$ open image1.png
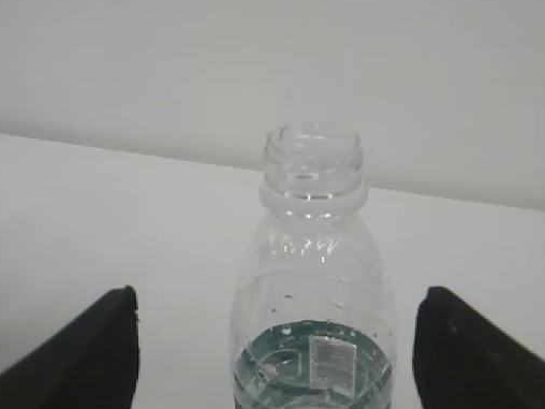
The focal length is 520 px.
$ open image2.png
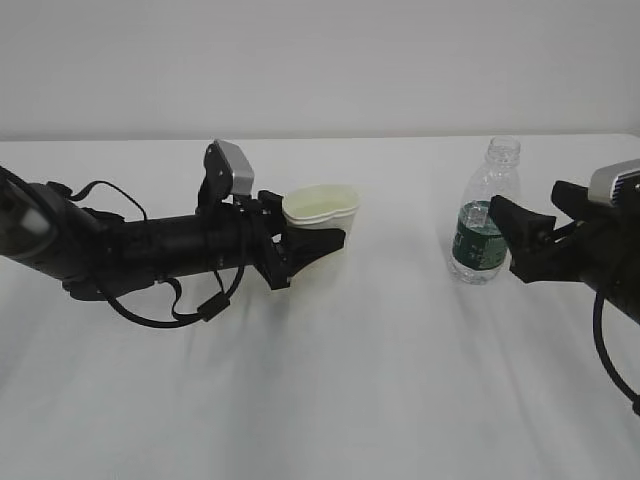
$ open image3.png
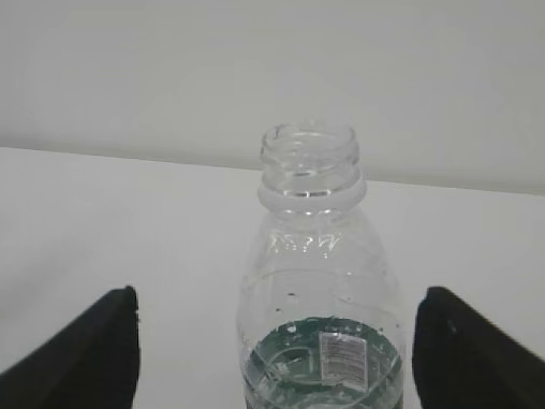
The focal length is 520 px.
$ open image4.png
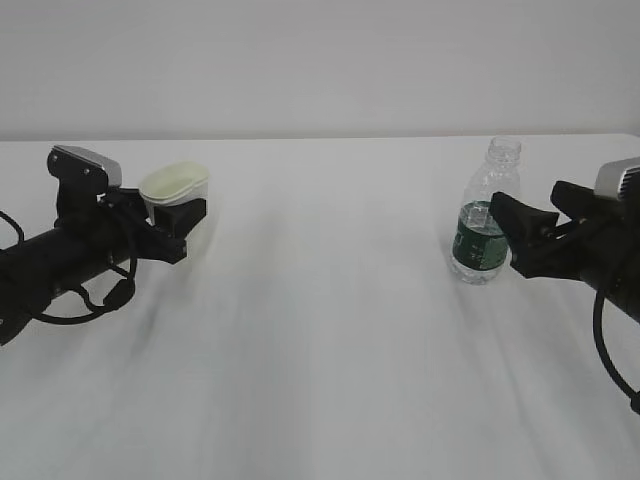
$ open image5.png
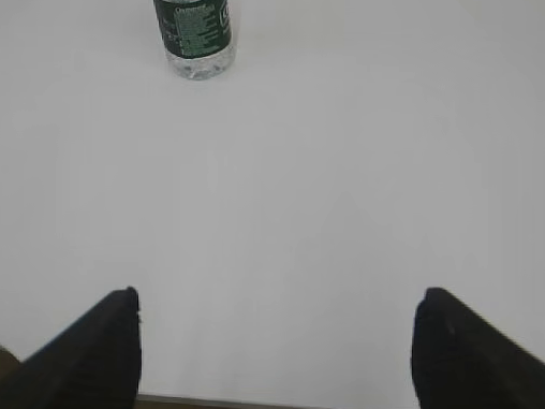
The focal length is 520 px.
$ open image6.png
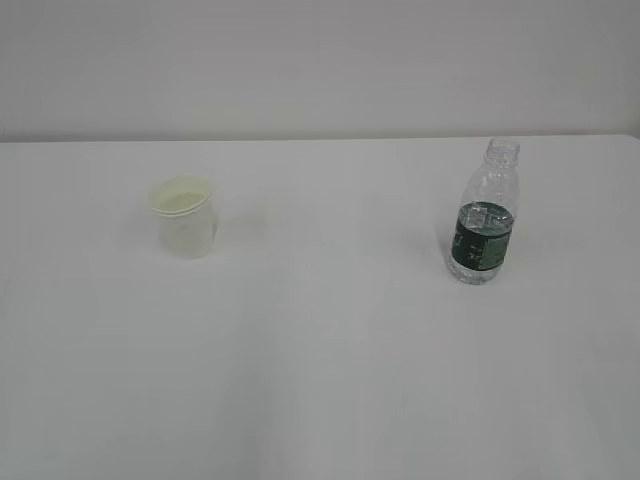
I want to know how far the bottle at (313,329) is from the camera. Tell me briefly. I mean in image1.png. Around 20.7 cm.
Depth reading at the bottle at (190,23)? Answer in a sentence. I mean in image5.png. That's 41.3 cm.
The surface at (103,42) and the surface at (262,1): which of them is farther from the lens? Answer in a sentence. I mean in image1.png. The surface at (103,42) is further away.
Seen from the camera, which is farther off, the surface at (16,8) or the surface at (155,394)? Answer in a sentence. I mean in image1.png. I think the surface at (16,8).
